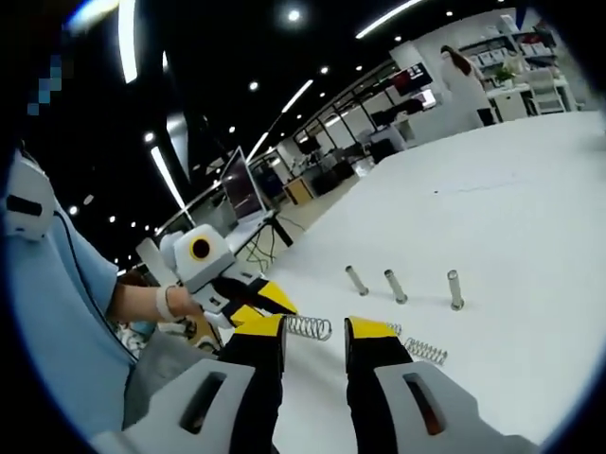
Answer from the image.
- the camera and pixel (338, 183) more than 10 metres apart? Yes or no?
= No.
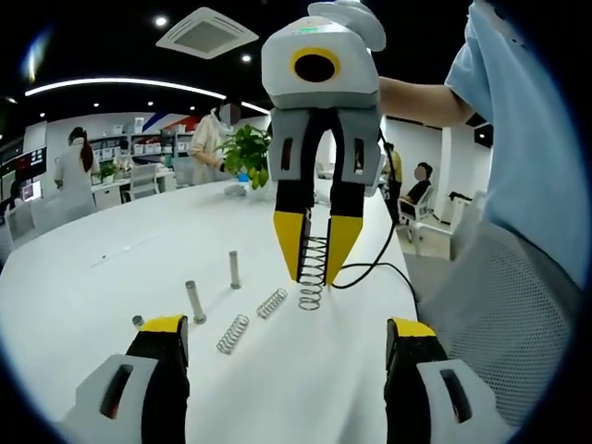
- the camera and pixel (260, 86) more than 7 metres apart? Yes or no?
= No.
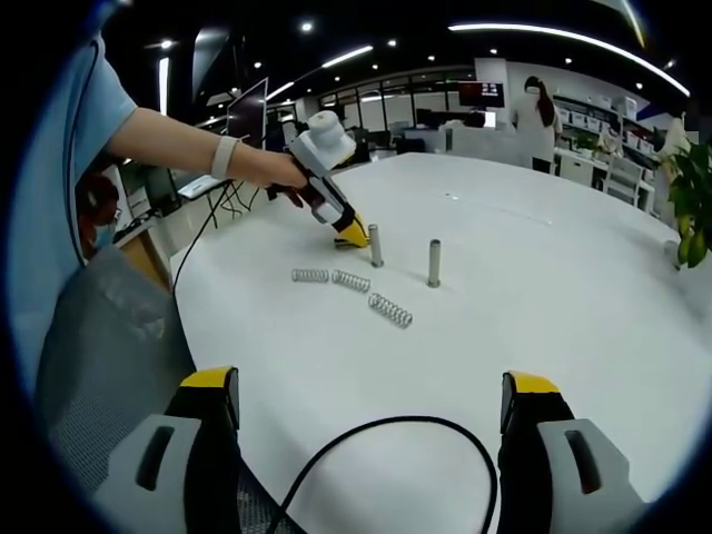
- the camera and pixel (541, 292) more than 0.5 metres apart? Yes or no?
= No.
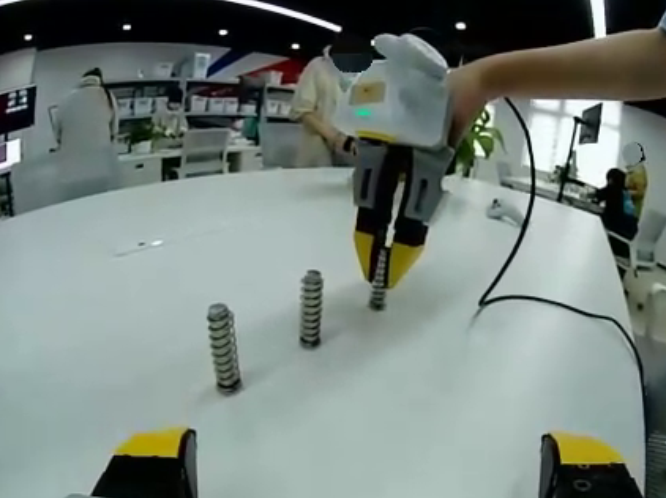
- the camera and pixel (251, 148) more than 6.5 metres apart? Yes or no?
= No.
